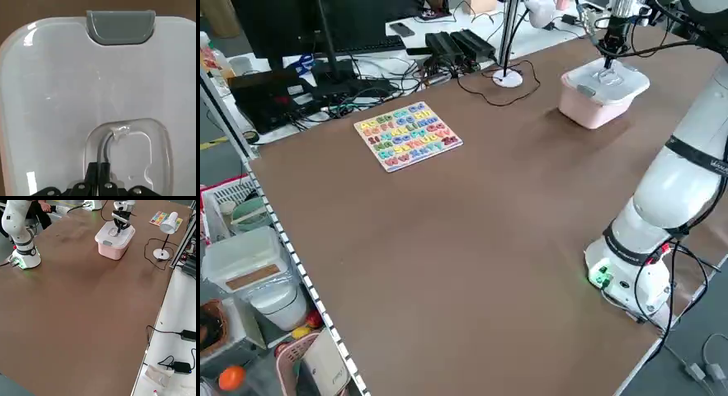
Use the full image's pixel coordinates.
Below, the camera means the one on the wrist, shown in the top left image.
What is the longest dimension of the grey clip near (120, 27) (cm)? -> About 6.4 centimetres, I think.
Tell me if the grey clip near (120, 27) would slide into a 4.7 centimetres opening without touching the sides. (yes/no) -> Yes
